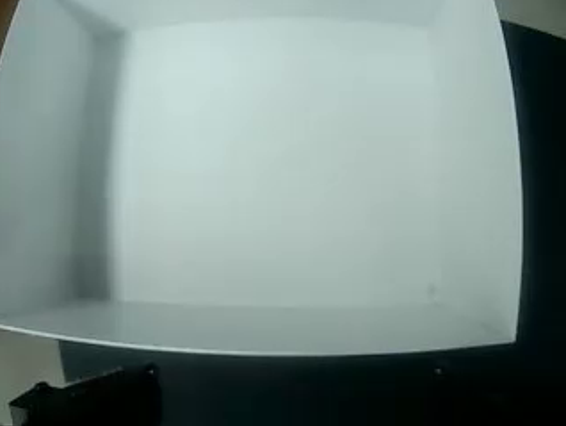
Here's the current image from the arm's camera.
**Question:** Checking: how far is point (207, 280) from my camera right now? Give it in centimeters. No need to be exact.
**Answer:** 34

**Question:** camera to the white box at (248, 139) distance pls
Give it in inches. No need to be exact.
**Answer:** 14

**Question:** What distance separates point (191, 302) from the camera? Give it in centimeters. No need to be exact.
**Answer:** 34

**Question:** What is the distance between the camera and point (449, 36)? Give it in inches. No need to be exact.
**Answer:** 12

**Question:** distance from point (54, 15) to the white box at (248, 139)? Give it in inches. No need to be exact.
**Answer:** 9

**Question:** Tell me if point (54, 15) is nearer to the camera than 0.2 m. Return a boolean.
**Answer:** False

